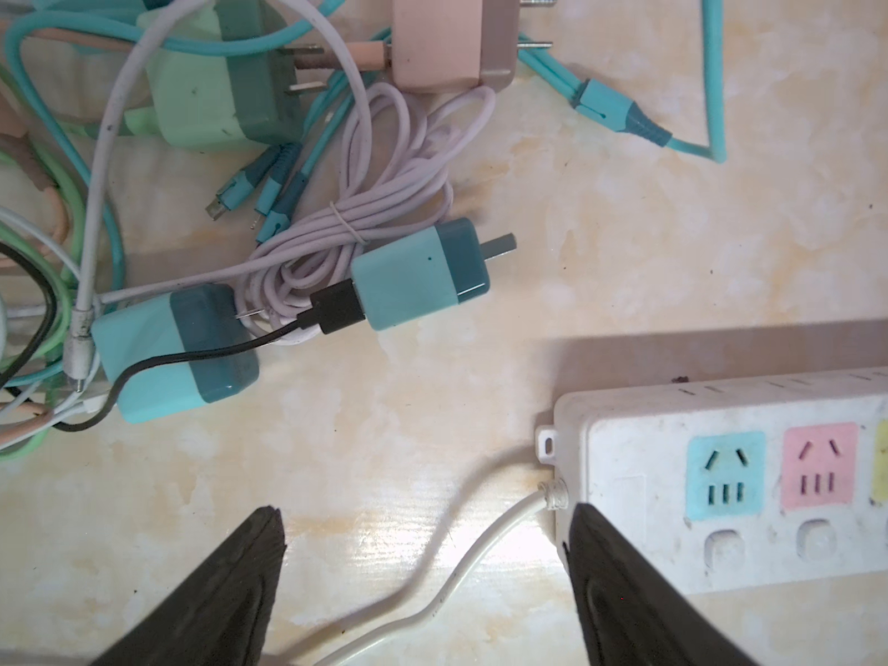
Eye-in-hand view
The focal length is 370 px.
need to line the fingers up with the power strip @ (x=747, y=519), which way, left or right?
Right
How far ahead, along the approach direction, is the power strip @ (x=747, y=519) from the gripper fingers?
1.6 in
